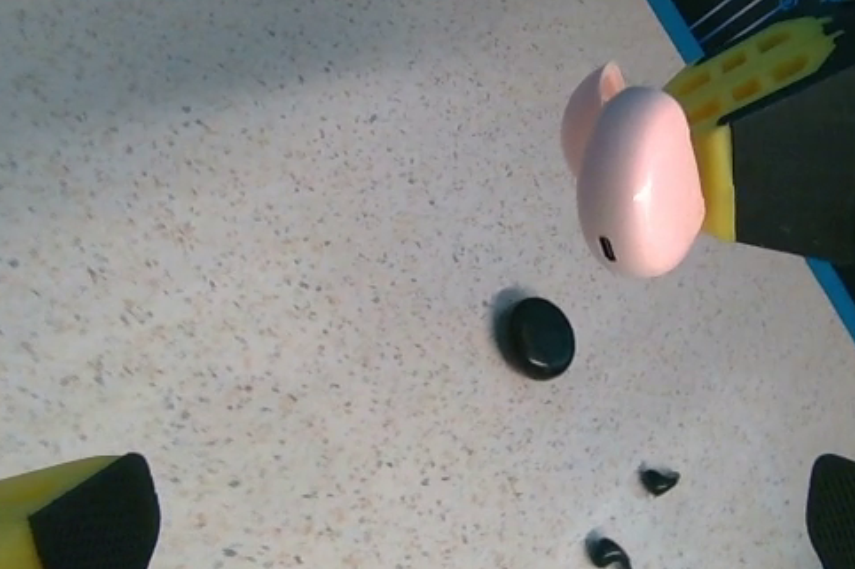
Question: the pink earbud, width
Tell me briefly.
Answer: Something like 2.9 centimeters.

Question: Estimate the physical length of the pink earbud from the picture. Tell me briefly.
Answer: 5.6 centimeters or so.

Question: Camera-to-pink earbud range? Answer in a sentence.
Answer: That's 15.7 centimeters.

